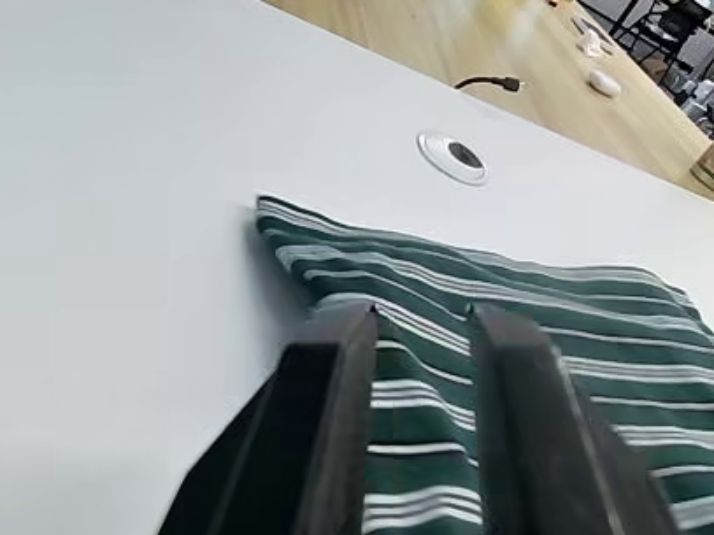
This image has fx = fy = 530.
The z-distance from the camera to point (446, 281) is 10.1 inches.
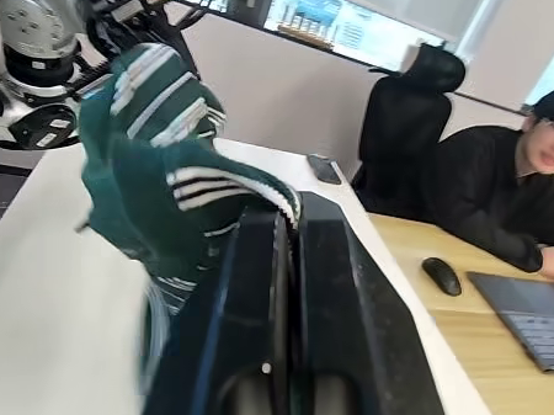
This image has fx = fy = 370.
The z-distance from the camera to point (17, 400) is 15.4 inches.
